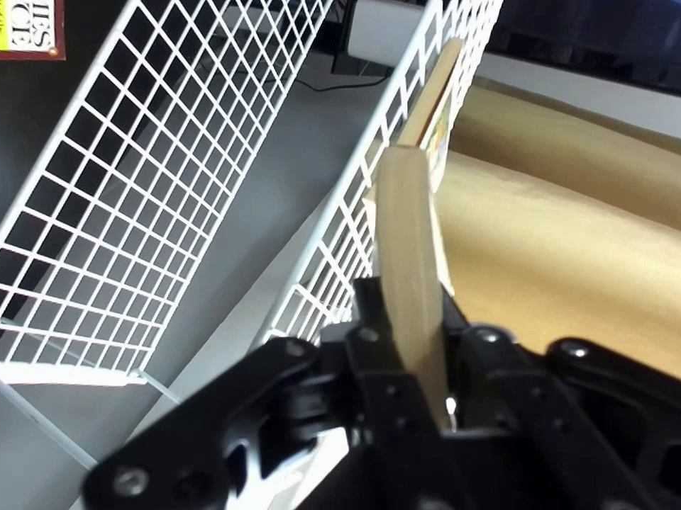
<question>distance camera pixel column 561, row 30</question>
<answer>1014 millimetres.</answer>
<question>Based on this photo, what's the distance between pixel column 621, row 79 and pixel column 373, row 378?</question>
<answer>1087 millimetres.</answer>
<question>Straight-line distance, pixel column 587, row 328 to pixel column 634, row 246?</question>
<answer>128 millimetres.</answer>
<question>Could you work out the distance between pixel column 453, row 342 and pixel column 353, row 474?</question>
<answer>54 millimetres.</answer>
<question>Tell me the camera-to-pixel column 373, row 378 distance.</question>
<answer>102 millimetres.</answer>
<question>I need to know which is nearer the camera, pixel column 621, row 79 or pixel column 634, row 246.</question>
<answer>Pixel column 634, row 246.</answer>
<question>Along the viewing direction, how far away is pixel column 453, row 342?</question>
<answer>131 millimetres.</answer>
